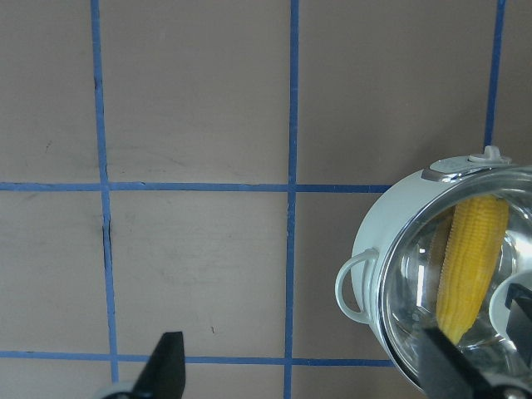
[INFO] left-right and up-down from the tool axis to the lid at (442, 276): 0.184 metres right; 0.056 metres down
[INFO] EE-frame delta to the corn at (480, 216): 0.206 metres right; 0.016 metres up; 0.237 metres forward
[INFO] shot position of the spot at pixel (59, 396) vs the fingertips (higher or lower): lower
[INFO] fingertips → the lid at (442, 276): 0.329 metres
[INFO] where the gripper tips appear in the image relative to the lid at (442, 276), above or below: below
